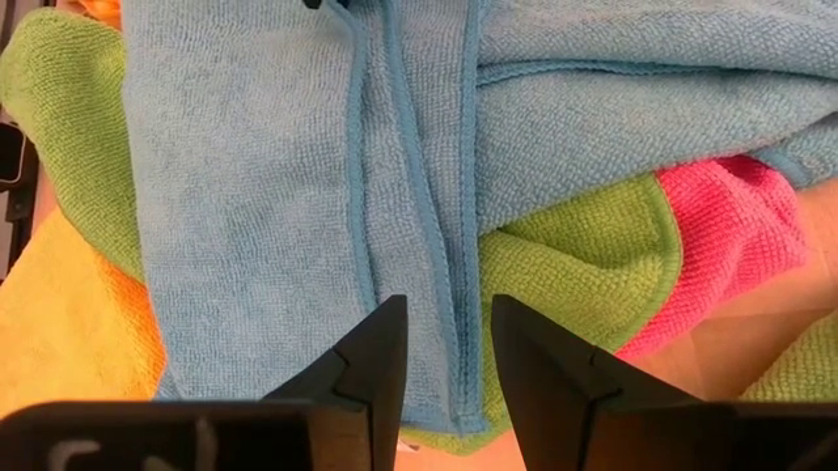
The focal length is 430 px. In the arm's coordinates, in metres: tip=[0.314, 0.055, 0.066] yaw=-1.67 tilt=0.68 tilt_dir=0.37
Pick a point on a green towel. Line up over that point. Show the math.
Green towel: pixel (799, 380)
Spot straight below the gripper: (475, 315)
Error right in the image ≈ 0.092 m
Error up in the image ≈ -0.019 m
Image right, in the arm's axes = (cos(yaw), sin(yaw)) = (cos(-1.67), sin(-1.67)) = (-0.099, -0.995)
Image up, in the arm's axes = (-sin(yaw), cos(yaw)) = (0.995, -0.099)
Move = error right * image right + error up * image up = 0.092 * (-0.099, -0.995) + (-0.019) * (0.995, -0.099) = (-0.028, -0.090) m
Goal = tip + move = (0.314, 0.055) + (-0.028, -0.090) = (0.286, -0.035) m
Distance to move = sqrt((-0.028)^2 + (-0.090)^2) = 0.094 m
Lined up already (within 0.02 m)? 0.094 >= 0.02, so no
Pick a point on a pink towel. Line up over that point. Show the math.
Pink towel: pixel (731, 195)
Spot straight below the gripper: (475, 315)
Error right in the image ≈ 0.075 m
Error up in the image ≈ 0.035 m
Image right, in the arm's axes = (cos(yaw), sin(yaw)) = (cos(-1.67), sin(-1.67)) = (-0.099, -0.995)
Image up, in the arm's axes = (-sin(yaw), cos(yaw)) = (0.995, -0.099)
Move = error right * image right + error up * image up = 0.075 * (-0.099, -0.995) + 0.035 * (0.995, -0.099) = (0.027, -0.078) m
Goal = tip + move = (0.314, 0.055) + (0.027, -0.078) = (0.341, -0.023) m
Distance to move = sqrt(0.027^2 + (-0.078)^2) = 0.083 m
Lined up already (within 0.02 m)? 0.083 >= 0.02, so no
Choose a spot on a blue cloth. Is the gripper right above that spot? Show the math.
Blue cloth: pixel (354, 135)
Spot straight below the gripper: (475, 315)
Error right in the image ≈ -0.036 m
Error up in the image ≈ 0.059 m
Image right, in the arm's axes = (cos(yaw), sin(yaw)) = (cos(-1.67), sin(-1.67)) = (-0.099, -0.995)
Image up, in the arm's axes = (-sin(yaw), cos(yaw)) = (0.995, -0.099)
Move = error right * image right + error up * image up = -0.036 * (-0.099, -0.995) + 0.059 * (0.995, -0.099) = (0.062, 0.030) m
Goal = tip + move = (0.314, 0.055) + (0.062, 0.030) = (0.376, 0.085) m
Distance to move = sqrt(0.062^2 + 0.030^2) = 0.069 m
Lined up (within 0.02 m)? 0.069 >= 0.02, so no
